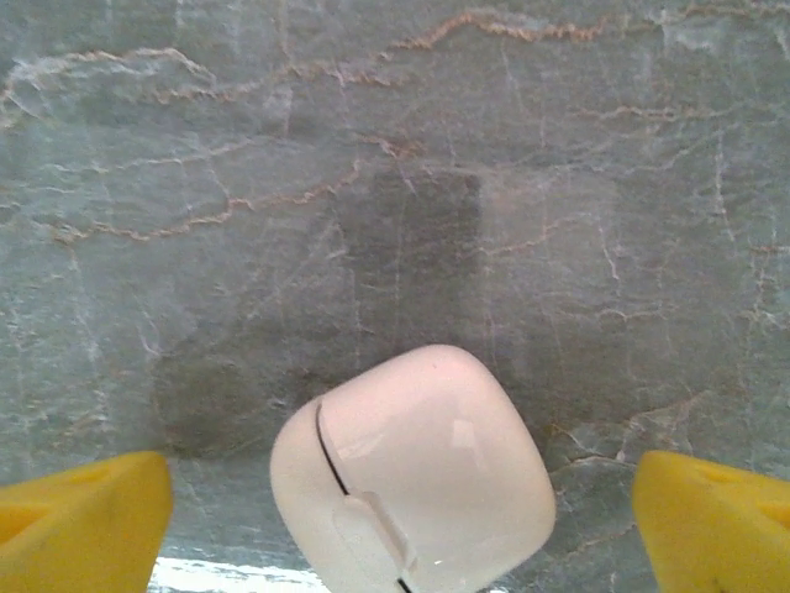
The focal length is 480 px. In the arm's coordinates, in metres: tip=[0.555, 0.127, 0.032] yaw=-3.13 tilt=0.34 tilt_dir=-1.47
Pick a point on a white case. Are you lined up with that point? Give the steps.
White case: at (412, 476)
Going straight down, the gripper lands at: (401, 474)
Offset right in the picture ≈ 0.002 m
Offset up in the picture ≈ 0.005 m
Picture right, in the arm's axes = (cos(yaw), sin(yaw)) = (cos(-3.13), sin(-3.13)) = (-1.000, -0.012)
Picture up, in the arm's axes = (-sin(yaw), cos(yaw)) = (0.012, -1.000)
Move = offset right × picture right + offset up × picture up = 0.002 × (-1.000, -0.012) + 0.005 × (0.012, -1.000) = (-0.002, -0.005) m
Goal = tip + move = (0.555, 0.127) + (-0.002, -0.005) = (0.553, 0.122) m
Distance to move = √((-0.002)² + (-0.005)²) = 0.005 m
Lined up (within 0.02 m)? 0.005 < 0.02, so yes
